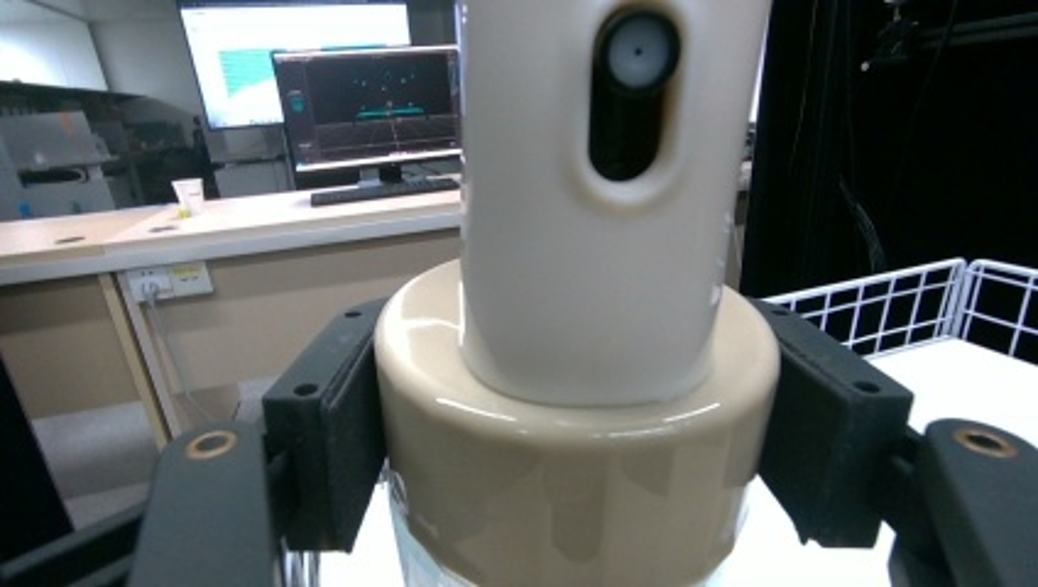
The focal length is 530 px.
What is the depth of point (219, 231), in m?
1.238
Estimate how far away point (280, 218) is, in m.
1.324
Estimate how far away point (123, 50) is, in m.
3.653
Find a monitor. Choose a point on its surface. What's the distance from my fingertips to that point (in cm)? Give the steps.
Where the fingertips would meet: pixel (566, 323), depth ≈ 11.2 cm
Monitor: pixel (368, 101), depth ≈ 157.1 cm
Forward = object depth - fingertip depth = 157.1 - 11.2 = 145.9 cm
Right of the fingertips ≈ -44.9 cm
Down from the fingertips ≈ -57.4 cm
Distance = √(forward² + right² + down²) = √(145.9² + (-44.9)² + (-57.4)²) = 163.1 cm
